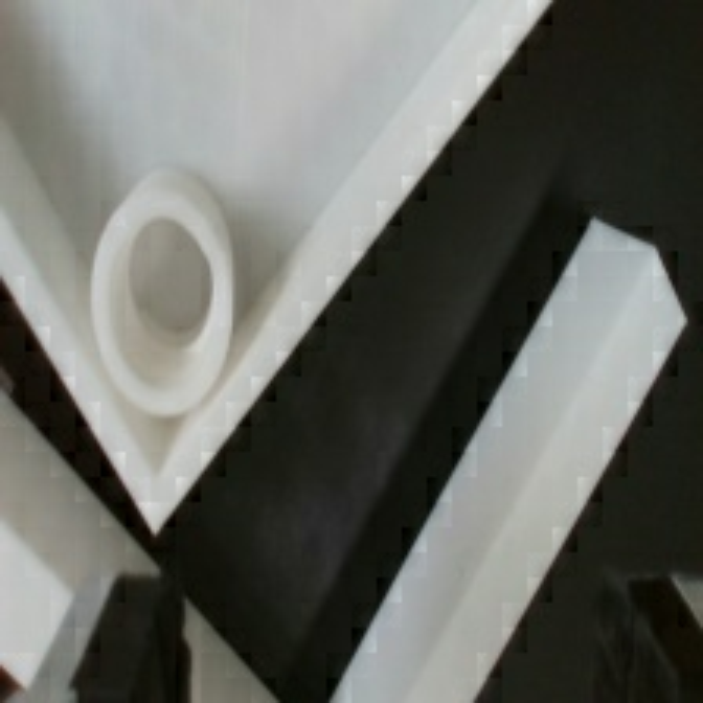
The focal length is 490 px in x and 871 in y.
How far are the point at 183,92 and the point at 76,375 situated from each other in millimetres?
53

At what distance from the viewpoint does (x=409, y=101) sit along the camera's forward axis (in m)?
0.152

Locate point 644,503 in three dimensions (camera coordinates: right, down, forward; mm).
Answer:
(118, 36, 204)

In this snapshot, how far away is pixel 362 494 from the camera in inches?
6.87

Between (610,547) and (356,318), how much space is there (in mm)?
123

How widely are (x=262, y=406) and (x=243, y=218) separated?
35mm

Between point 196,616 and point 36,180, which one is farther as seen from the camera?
point 196,616

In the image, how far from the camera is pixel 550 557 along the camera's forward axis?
16.4cm

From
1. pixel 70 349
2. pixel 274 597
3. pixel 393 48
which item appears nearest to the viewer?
pixel 70 349

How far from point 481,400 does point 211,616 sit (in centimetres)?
10.3

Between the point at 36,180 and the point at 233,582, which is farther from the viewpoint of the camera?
the point at 233,582

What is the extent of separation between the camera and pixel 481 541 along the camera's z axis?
0.157 m

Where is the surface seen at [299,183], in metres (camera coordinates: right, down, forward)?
(-0.017, -0.028, 0.152)

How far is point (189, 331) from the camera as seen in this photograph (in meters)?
0.149

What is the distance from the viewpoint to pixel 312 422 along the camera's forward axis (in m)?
0.166

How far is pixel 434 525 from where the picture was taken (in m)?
0.174

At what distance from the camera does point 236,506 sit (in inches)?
6.48

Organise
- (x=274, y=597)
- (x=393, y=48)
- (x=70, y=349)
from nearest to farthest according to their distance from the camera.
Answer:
(x=70, y=349)
(x=393, y=48)
(x=274, y=597)

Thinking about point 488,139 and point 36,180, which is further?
point 488,139

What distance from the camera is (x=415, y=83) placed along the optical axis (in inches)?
6.07

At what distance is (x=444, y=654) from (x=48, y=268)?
130 millimetres

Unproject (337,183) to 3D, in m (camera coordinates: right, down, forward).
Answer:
(-0.006, -0.029, 0.154)

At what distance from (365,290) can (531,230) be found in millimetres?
60
